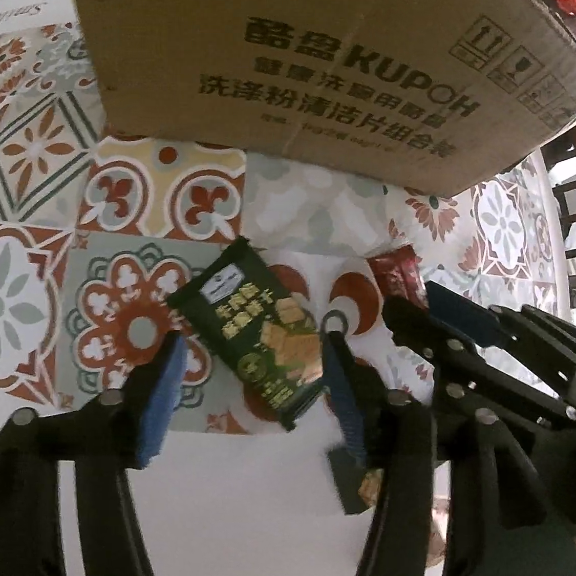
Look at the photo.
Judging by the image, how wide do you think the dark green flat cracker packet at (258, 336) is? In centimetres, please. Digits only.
4.6
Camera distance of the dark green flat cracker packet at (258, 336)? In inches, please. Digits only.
5.7
